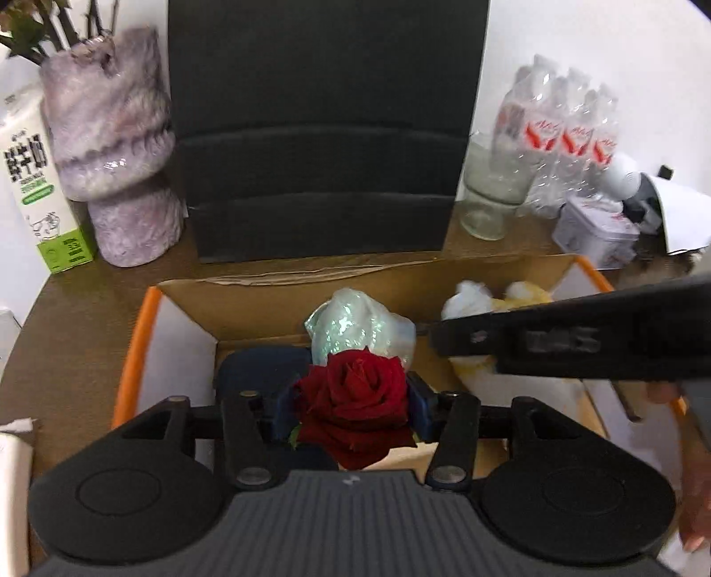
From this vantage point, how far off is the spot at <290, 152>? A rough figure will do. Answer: Maybe 25 centimeters.
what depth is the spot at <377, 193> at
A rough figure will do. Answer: I'd say 29 centimeters.
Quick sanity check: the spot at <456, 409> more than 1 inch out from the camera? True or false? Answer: True.
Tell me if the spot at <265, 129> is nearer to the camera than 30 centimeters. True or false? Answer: True.
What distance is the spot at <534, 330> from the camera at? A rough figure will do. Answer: Estimated at 9 centimeters.
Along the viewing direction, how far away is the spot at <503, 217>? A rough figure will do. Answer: I'd estimate 34 centimeters.
